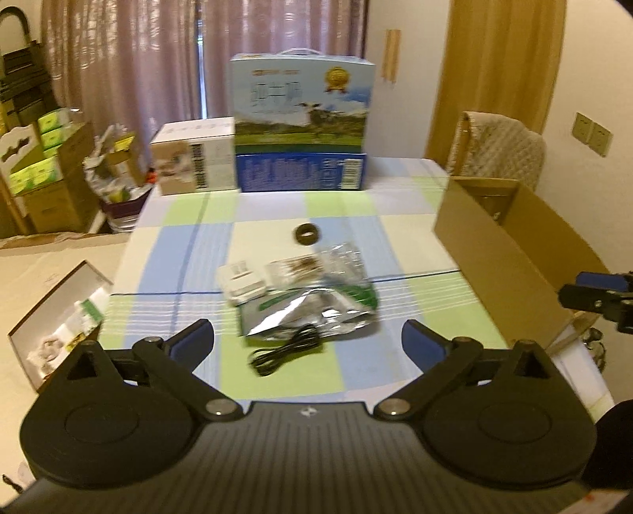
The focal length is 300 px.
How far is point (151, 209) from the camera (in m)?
0.572
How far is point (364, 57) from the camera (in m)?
1.266
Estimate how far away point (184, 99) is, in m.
1.337
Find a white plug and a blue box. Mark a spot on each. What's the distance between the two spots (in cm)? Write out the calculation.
White plug: pixel (240, 284), depth ≈ 40.9 cm
Blue box: pixel (260, 172), depth ≈ 60.6 cm
Gap across the image ≈ 21.4 cm
Depth gap = 60.6 - 40.9 = 19.7 cm
Total distance = √(gap across the image² + depth gap²) = √(21.4² + 19.7²) = 29.1 cm
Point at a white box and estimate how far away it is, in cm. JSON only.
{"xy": [192, 154], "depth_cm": 56.1}
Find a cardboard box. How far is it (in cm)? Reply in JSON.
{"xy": [302, 102], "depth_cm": 51.9}
